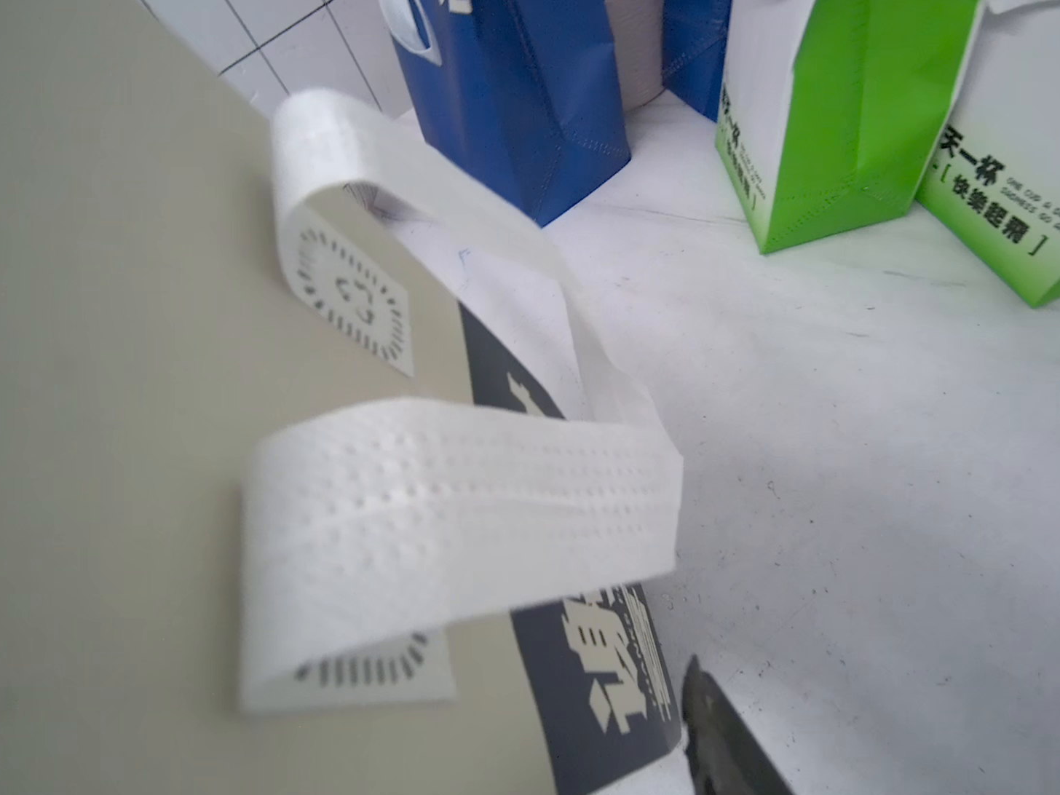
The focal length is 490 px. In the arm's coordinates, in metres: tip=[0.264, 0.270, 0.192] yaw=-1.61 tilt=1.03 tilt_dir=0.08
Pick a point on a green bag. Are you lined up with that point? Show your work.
Green bag: pixel (844, 62)
Going straight down, the gripper lands at: (640, 732)
Error right in the picture ≈ 0.131 m
Error up in the picture ≈ 0.270 m
Picture right, in the arm's axes = (cos(yaw), sin(yaw)) = (cos(-1.61), sin(-1.61)) = (-0.039, -0.999)
Picture up, in the arm's axes = (-sin(yaw), cos(yaw)) = (0.999, -0.039)
Move = error right · picture right + error up · picture up = 0.131 · (-0.039, -0.999) + 0.270 · (0.999, -0.039) = (0.265, -0.141) m
Goal = tip + move = (0.264, 0.270) + (0.265, -0.141) = (0.529, 0.129) m
Distance to move = √(0.265² + (-0.141)²) = 0.300 m
Lined up (within 0.02 m)? 0.300 ≥ 0.02, so no
